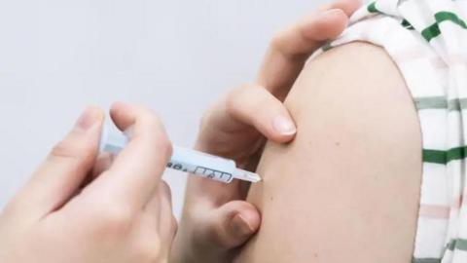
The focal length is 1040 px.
> With point (125, 224) as zero, what's the depth of point (214, 192)?
18.3 centimeters.
> Tell me how far into the scene the white syringe located at (186, 161) sits, measured from the camera.
57.9 centimeters.
> From the camera, how far is point (315, 141)?
56.3 centimeters.
> Any idea how far point (214, 192) is from the white syringe located at (186, 161)?
12.2 centimeters.
> How far away does point (439, 117) sit from the point where this was shot?
52.4 centimeters.
> Give me the direct distance from point (315, 141) to point (439, 117).
7.2 centimeters.
